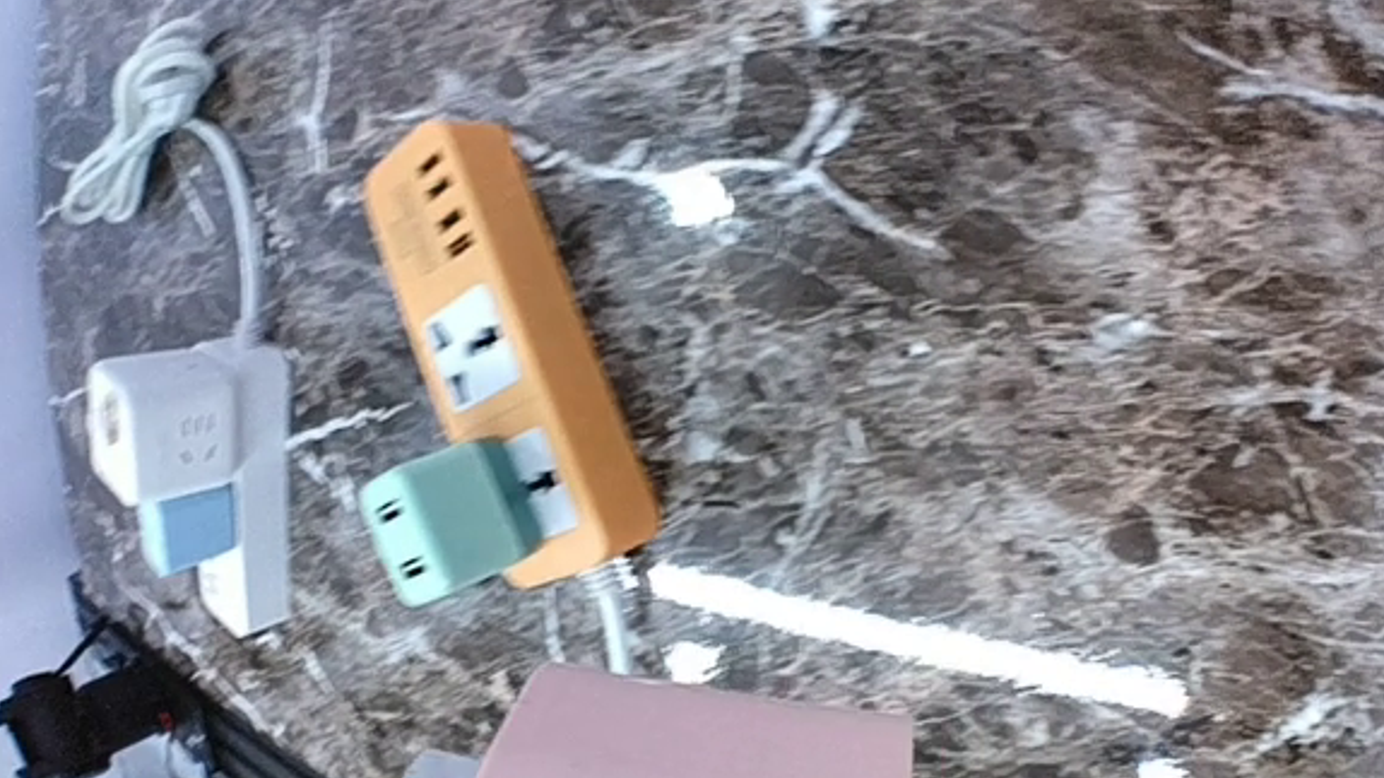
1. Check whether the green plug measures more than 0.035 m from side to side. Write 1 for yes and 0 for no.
1
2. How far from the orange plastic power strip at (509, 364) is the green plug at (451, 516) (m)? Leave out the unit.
0.052
